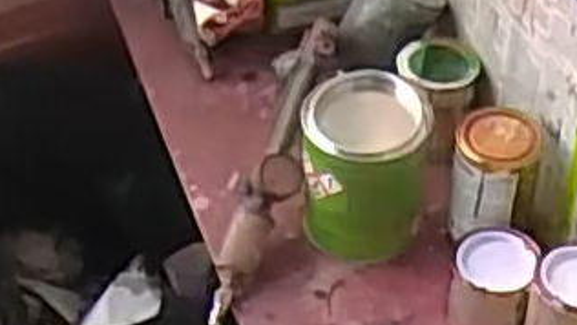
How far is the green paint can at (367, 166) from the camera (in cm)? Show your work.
Endpoints: (365, 69), (365, 263)
True size ≈ 16.8 cm
Apparent size = 263 - 69 = 194 px
Focal length ≈ 1140 px
Depth = focal length · true size / apparent size = 1140 · 16.8 / 194 = 98.7 cm
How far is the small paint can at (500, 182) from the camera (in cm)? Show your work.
Endpoints: (501, 107), (489, 229)
True size ≈ 10.5 cm
Apparent size = √((501 - 489)² + (229 - 107)²) = 123 px
Depth = focal length · true size / apparent size = 1140 · 10.5 / 123 = 97.3 cm
